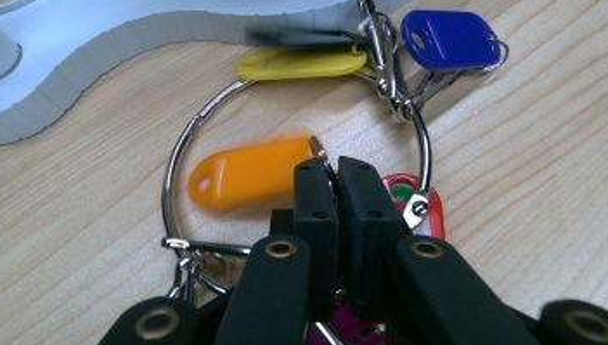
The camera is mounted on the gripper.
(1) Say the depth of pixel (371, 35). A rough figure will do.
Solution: 13 cm
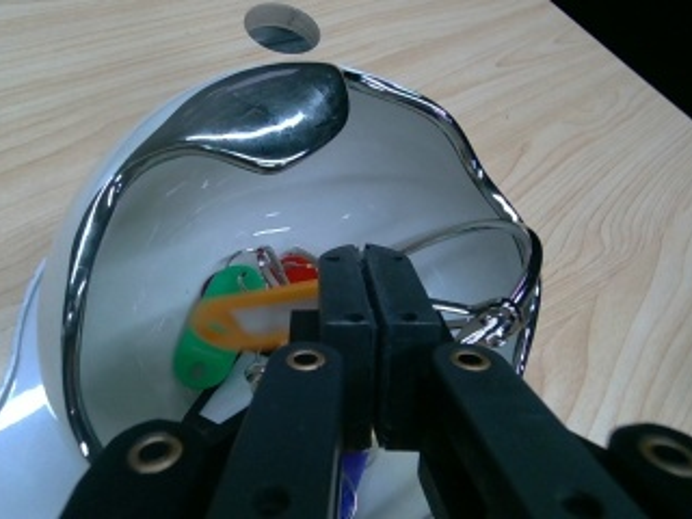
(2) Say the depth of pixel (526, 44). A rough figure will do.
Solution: 37 cm
